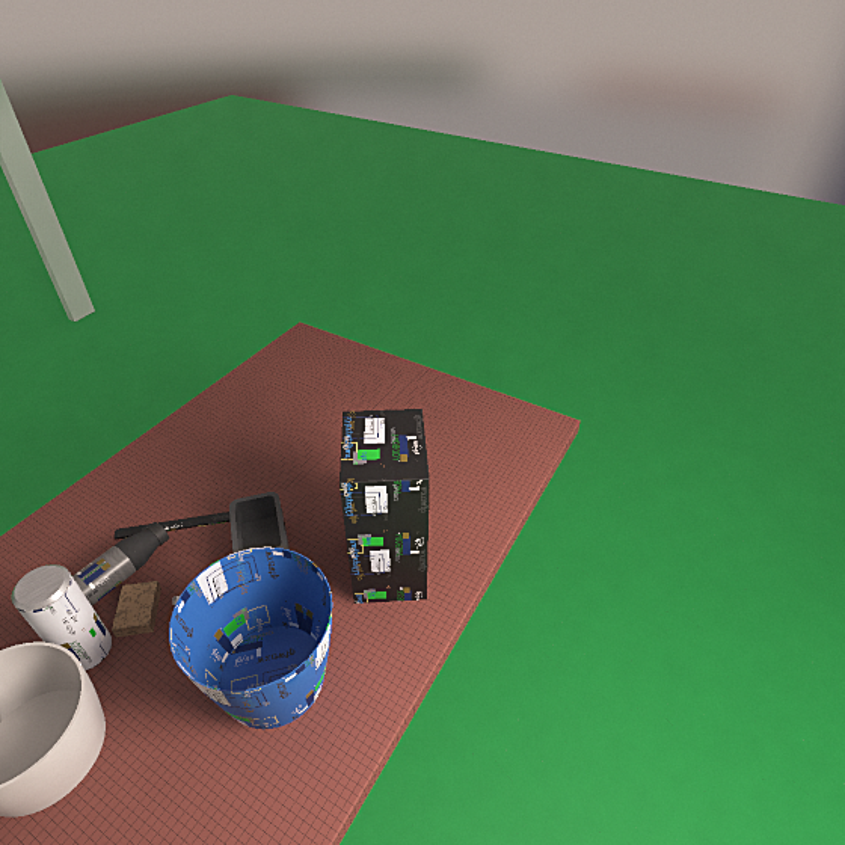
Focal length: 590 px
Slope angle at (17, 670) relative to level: 85 deg
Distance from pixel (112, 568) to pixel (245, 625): 188 mm
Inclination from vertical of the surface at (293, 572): 8 deg
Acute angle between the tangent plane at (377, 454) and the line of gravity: 90 deg
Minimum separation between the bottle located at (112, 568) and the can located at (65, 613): 14 mm
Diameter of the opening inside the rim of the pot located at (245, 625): 151 mm
